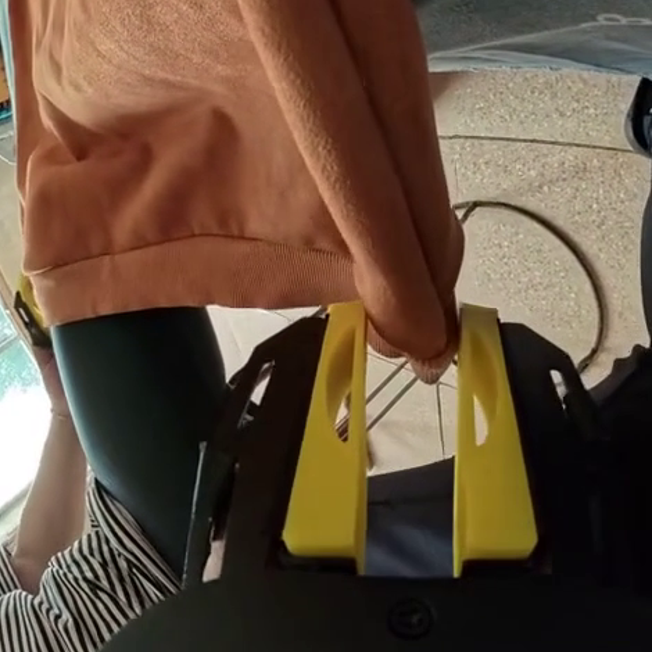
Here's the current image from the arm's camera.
depth order the spot at pixel [526, 301] vs the spot at pixel [593, 164] - farther = The spot at pixel [526, 301]
real distance the spot at pixel [593, 164] to the spot at pixel [550, 206] = 13.9cm
sensor-to-spot at pixel [593, 235] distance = 68.7cm
the spot at pixel [507, 174] depth estimate = 77.2cm
depth at the spot at pixel [558, 186] = 69.7cm
the spot at pixel [550, 206] depth value = 73.2cm
sensor-to-spot at pixel [523, 161] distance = 72.8cm
